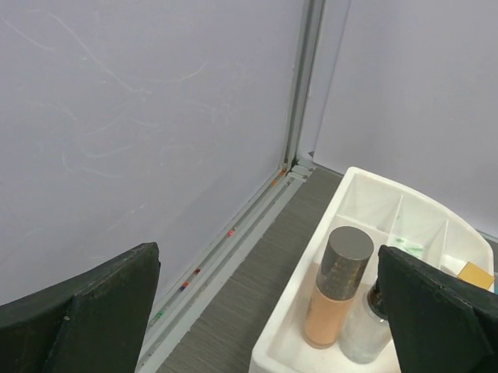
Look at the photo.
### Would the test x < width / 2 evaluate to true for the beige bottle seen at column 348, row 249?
no

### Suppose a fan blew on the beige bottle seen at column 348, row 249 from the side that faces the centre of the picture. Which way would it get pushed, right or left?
right

